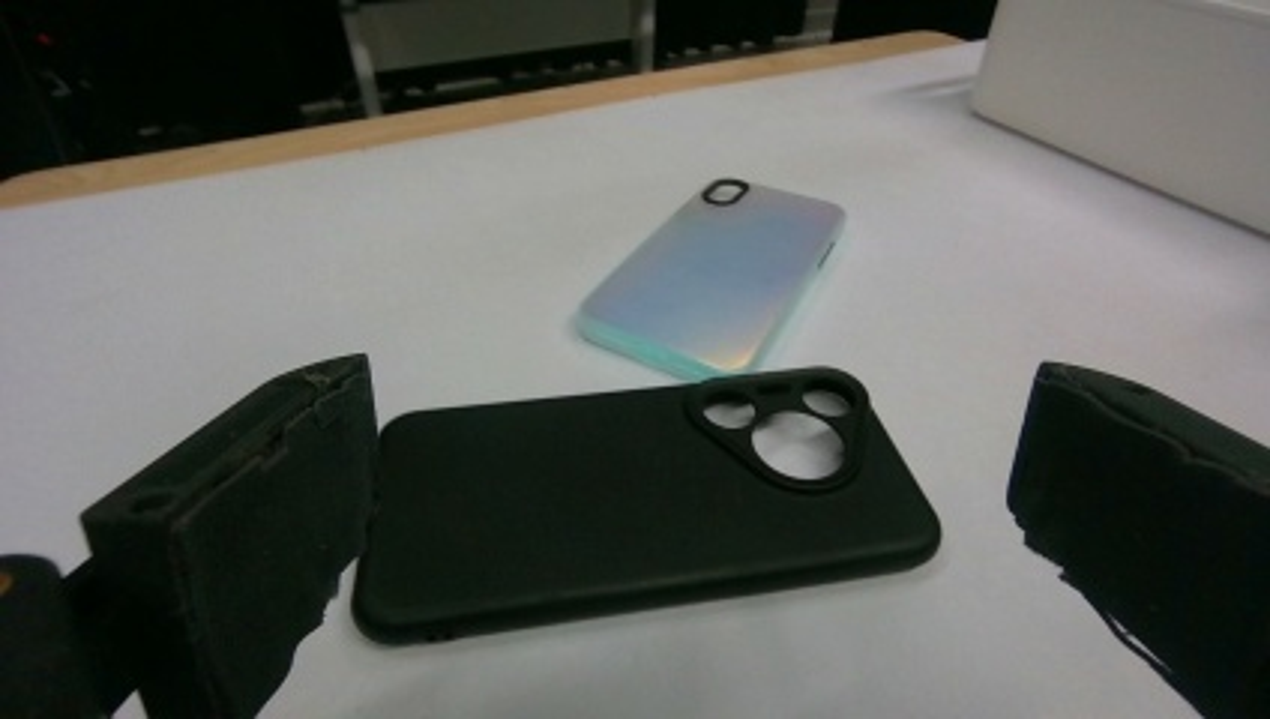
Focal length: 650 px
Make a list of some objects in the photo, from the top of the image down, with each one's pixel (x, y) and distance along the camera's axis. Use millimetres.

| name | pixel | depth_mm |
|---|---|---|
| white box | [1172, 97] | 345 |
| iridescent power bank | [708, 295] | 272 |
| black phone case | [570, 507] | 188 |

